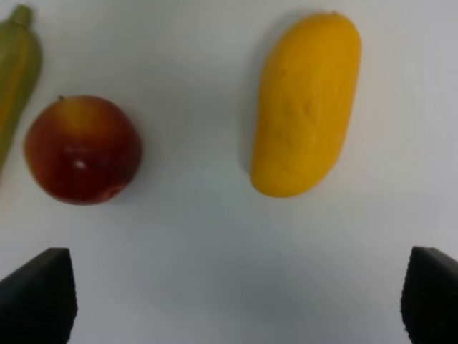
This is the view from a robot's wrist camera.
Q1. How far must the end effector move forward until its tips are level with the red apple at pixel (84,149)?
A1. About 15.2 centimeters, forward only.

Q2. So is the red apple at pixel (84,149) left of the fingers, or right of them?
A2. Going by the photo, left.

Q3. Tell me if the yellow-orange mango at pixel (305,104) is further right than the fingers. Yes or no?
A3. yes

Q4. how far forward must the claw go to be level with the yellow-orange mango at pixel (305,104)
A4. 15.3 centimeters ahead.

